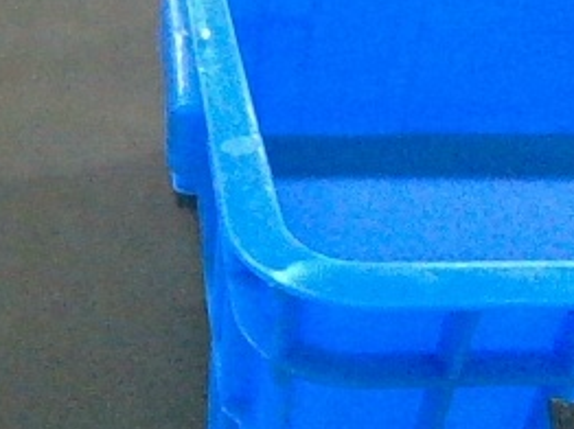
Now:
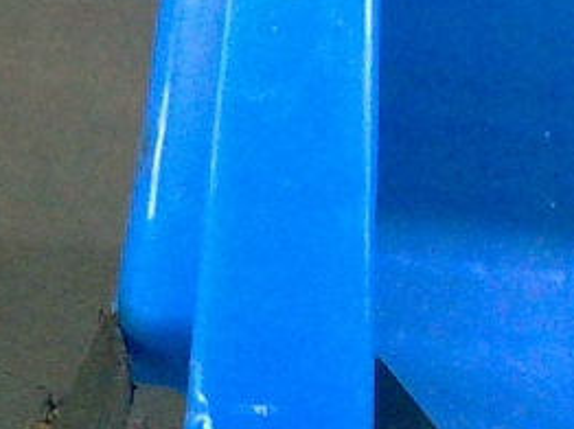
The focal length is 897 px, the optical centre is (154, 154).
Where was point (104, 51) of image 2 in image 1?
[83, 84]
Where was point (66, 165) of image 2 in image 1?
[67, 151]
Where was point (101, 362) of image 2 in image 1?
on the gripper
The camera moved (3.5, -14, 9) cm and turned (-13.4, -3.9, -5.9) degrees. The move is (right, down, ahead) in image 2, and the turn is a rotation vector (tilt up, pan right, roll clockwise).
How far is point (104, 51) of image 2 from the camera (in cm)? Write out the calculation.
Match in image 1: (83, 84)
Lens distortion: small
Without the rotation = (83, 84) rotated by (13.4, 3.9, 5.9) degrees = (162, -138)
Parallax in y = -138 - 51 = -189 px
Pixels from centre = -138 - 154 = -292 px
Depth = (focal length * move down - pixels from centre * move ahead) / parallax = (897 * (-14) - (-292) * 9) / (-189) = (-12558 - (-2628)) / (-189) = -9930 / (-189) = 52.5 cm
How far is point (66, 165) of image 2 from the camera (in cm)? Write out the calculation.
Match in image 1: (67, 151)
Lens distortion: small
Without the rotation = (67, 151) rotated by (13.4, 3.9, 5.9) degrees = (139, -68)
Parallax in y = -68 - 165 = -233 px
Pixels from centre = -68 - 154 = -222 px
Depth = (focal length * move down - pixels from centre * move ahead) / parallax = (897 * (-14) - (-222) * 9) / (-233) = (-12558 - (-1998)) / (-233) = -10560 / (-233) = 45.3 cm
